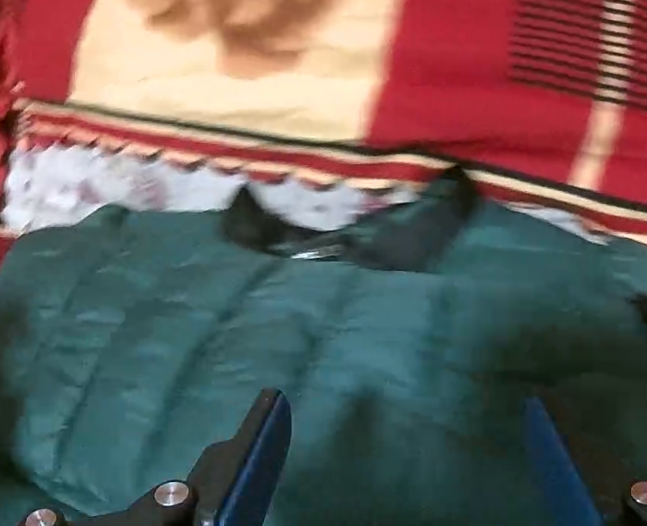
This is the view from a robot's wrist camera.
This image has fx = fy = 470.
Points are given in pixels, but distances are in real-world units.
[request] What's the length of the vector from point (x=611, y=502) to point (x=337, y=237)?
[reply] 24.2 centimeters
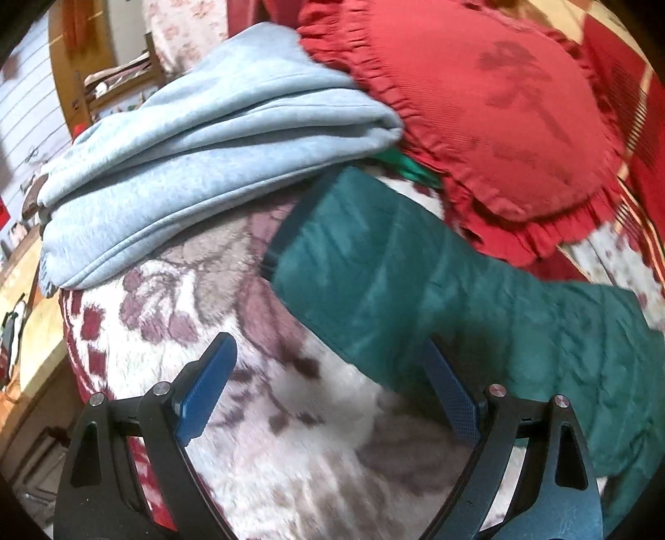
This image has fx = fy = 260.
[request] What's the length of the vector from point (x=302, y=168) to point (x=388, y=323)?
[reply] 11.7 centimeters
